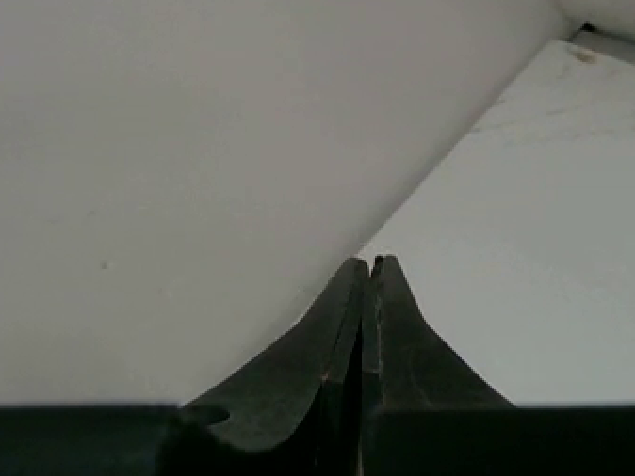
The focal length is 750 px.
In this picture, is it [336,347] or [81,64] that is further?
[81,64]

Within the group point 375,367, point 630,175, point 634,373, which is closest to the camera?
point 375,367

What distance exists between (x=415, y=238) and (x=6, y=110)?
354 mm

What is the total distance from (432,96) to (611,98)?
168 millimetres

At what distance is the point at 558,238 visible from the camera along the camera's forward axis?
57.1 cm

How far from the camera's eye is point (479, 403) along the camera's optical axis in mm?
77

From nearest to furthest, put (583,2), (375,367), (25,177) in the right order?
(375,367) → (25,177) → (583,2)

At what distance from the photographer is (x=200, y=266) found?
695 mm

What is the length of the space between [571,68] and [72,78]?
433 millimetres

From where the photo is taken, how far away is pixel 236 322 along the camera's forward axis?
73.4cm

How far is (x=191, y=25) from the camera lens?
1.959 ft

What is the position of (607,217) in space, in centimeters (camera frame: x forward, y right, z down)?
(55.0, 22.2, -1.5)

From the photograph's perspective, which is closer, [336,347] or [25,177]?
[336,347]

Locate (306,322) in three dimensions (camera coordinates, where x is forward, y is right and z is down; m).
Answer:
(0.109, -0.001, 0.012)

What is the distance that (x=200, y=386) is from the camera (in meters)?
0.75

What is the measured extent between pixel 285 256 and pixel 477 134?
21.9cm

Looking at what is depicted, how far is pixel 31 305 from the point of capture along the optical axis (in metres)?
0.66

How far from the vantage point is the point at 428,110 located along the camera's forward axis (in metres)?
0.70

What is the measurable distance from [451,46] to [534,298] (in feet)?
0.86

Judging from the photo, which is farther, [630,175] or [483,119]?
[483,119]

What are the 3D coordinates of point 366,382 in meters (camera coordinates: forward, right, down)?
(0.086, 0.006, 0.016)

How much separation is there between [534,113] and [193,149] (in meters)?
0.31

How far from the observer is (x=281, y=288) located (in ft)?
2.41
